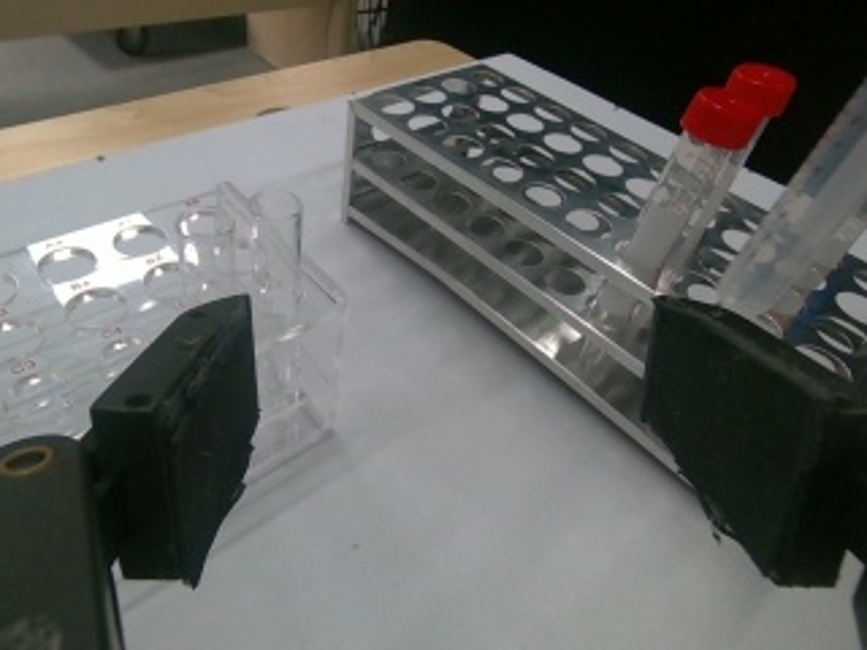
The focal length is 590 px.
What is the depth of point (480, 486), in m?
0.230
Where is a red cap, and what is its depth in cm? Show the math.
Pixel: (722, 120)
Endpoints: (692, 104), (753, 134)
Span in the image = sqrt((753 - 692)^2 + (134 - 104)^2) = 68 px
True span ≈ 2.0 cm
Distance = focal length * true span / span in the image = 590 * 2.0 / 68 = 17.4 cm
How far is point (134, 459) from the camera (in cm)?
6.6
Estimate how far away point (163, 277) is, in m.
0.190
